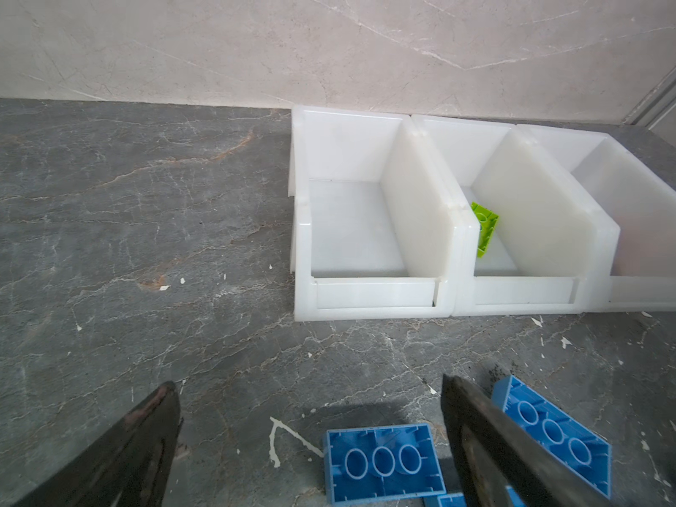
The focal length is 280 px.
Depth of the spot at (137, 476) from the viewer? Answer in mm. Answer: 76 mm
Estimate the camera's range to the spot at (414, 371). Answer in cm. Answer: 22.6 cm
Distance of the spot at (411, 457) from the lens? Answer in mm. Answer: 177 mm
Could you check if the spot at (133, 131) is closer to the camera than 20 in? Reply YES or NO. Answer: YES
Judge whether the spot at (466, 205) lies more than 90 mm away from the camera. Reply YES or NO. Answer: YES
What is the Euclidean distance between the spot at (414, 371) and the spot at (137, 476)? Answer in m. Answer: 0.189 m
